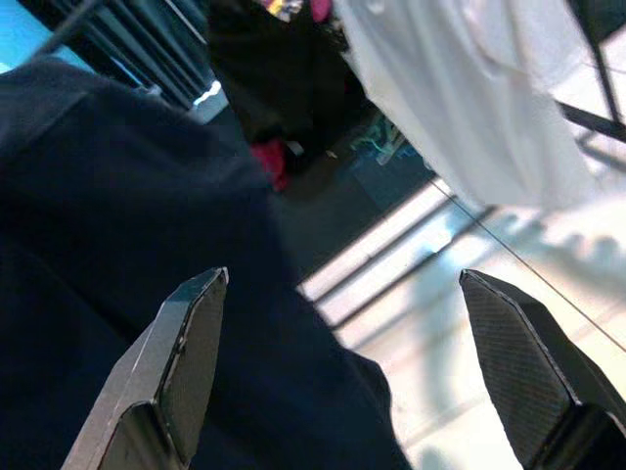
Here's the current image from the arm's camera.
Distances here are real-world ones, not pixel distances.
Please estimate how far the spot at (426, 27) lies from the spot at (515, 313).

From the spot at (426, 27) to the spot at (515, 313) it is 54.4 cm.

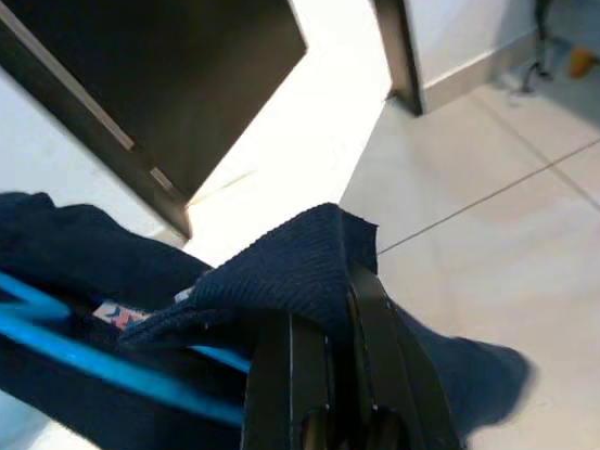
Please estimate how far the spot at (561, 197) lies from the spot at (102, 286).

From the spot at (561, 197) to the spot at (102, 286) it is 103.0 cm.

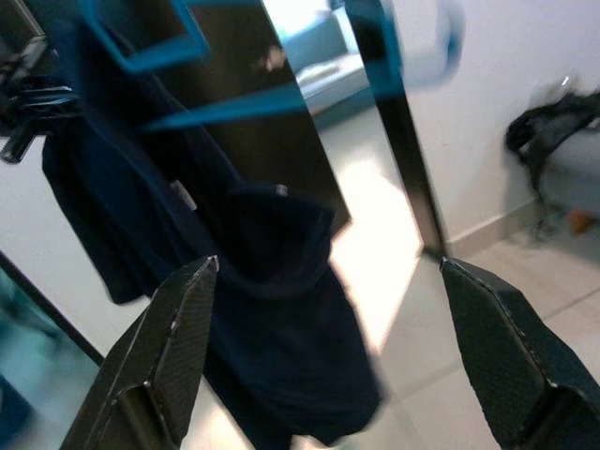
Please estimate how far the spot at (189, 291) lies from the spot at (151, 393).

From the spot at (189, 291) to the spot at (151, 393) it is 2.5 cm.

